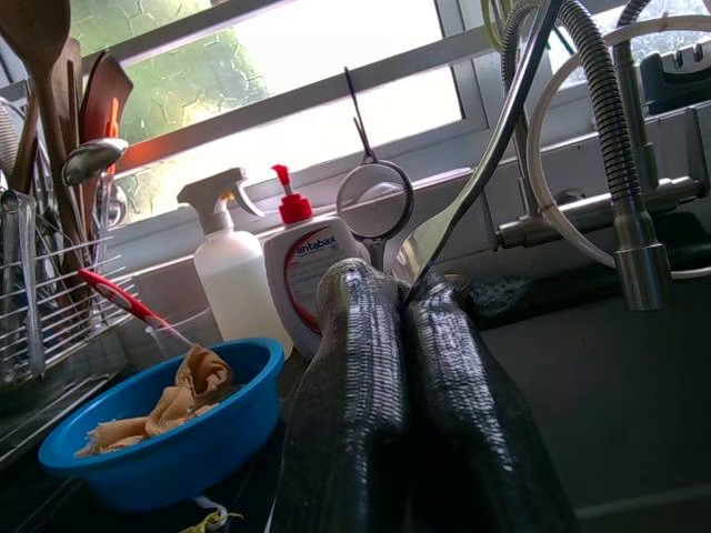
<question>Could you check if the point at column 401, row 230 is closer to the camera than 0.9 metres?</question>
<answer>Yep</answer>
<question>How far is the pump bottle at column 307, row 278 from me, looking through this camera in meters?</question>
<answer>0.402 metres</answer>
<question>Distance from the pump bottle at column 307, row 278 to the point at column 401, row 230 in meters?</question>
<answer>0.107 metres</answer>
